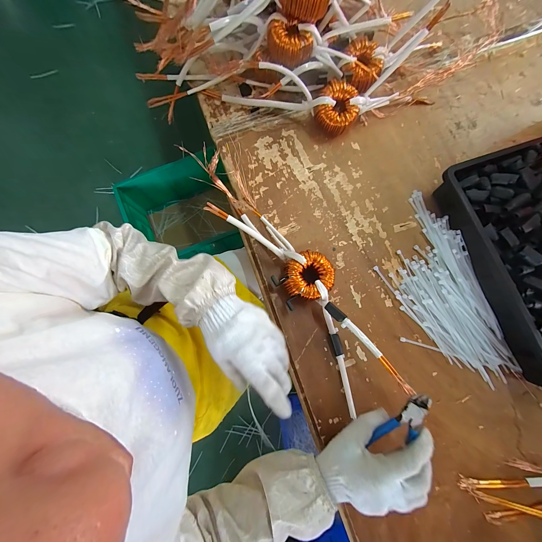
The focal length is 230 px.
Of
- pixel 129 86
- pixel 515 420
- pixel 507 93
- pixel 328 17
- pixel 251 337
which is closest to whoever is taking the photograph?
pixel 251 337

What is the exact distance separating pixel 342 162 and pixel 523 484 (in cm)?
56.4

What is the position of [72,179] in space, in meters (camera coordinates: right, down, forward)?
(-1.444, -0.665, 1.687)

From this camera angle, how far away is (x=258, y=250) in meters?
0.415

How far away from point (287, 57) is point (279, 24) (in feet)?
0.141

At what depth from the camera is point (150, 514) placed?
220 millimetres

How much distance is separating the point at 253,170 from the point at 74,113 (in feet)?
6.270

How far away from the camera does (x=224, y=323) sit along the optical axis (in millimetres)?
285

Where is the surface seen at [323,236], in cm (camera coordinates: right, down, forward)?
(9.5, -6.2, 41.7)

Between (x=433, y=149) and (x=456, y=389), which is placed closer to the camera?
(x=456, y=389)

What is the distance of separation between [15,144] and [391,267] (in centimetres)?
238.8

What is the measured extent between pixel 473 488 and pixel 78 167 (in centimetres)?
237.3

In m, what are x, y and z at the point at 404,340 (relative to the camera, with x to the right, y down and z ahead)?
(0.218, 0.113, 0.378)

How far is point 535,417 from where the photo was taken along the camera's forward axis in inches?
13.98

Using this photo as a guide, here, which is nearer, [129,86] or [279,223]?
[279,223]

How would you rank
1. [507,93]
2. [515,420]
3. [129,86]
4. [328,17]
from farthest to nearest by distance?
1. [129,86]
2. [507,93]
3. [328,17]
4. [515,420]

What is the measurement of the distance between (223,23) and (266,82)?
0.127 metres

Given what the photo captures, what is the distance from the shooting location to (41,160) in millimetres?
1610

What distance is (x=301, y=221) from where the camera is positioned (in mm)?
423

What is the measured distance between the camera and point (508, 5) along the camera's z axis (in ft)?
1.648

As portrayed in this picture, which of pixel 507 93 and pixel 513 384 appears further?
pixel 507 93

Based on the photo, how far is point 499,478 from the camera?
1.103ft

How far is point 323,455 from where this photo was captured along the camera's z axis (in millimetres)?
312
